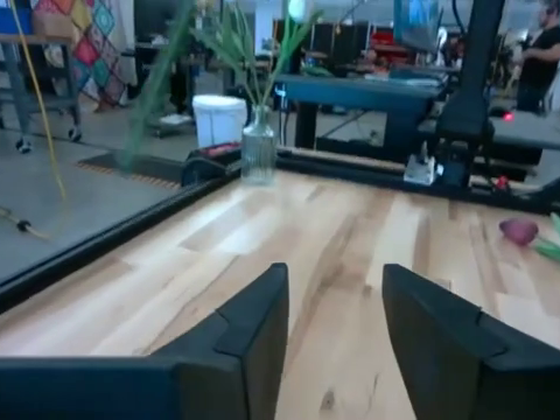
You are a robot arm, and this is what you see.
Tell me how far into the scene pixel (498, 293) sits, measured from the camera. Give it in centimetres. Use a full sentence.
Pixel (498, 293) appears at a camera distance of 38.1 cm.

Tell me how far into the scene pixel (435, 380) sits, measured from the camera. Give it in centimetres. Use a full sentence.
Pixel (435, 380) appears at a camera distance of 7.1 cm.

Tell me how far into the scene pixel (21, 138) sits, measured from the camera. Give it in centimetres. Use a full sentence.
Pixel (21, 138) appears at a camera distance of 366.8 cm.

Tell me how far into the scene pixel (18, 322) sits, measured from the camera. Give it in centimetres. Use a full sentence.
Pixel (18, 322) appears at a camera distance of 31.7 cm.

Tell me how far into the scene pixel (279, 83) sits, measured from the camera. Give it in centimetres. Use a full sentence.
Pixel (279, 83) appears at a camera distance of 109.8 cm.

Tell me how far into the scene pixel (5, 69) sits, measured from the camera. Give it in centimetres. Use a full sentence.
Pixel (5, 69) appears at a camera distance of 388.7 cm.

